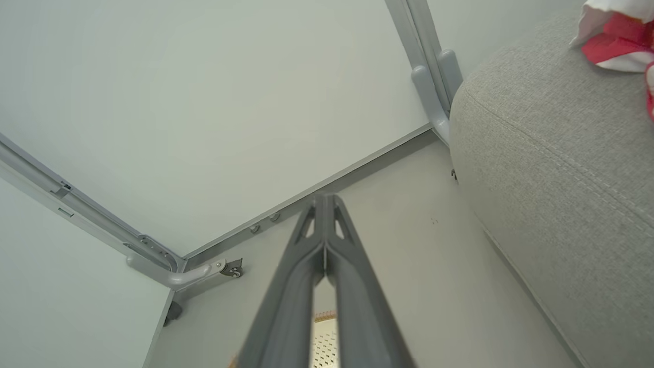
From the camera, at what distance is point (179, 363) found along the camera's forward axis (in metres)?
0.77

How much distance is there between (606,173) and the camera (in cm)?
20.4

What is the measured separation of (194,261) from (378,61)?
91.5 centimetres

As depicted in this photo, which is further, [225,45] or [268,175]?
[268,175]

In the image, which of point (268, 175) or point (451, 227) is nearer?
point (451, 227)

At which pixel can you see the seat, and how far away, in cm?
[572, 173], 22.5 cm

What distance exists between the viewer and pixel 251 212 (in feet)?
2.93

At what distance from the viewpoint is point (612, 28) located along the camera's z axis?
0.702ft

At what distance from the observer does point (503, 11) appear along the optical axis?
62.1 cm

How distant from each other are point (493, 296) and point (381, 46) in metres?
0.55

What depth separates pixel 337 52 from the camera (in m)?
0.64

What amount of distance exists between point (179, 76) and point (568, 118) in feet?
2.29

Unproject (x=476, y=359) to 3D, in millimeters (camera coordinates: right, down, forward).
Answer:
(231, 271, 443)

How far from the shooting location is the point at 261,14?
0.58 m

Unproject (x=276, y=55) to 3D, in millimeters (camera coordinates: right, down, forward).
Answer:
(-114, -291, 629)

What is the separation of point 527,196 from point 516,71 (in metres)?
0.14

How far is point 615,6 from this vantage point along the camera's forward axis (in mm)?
194

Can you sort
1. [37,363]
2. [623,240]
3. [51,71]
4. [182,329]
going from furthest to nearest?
[182,329]
[51,71]
[37,363]
[623,240]
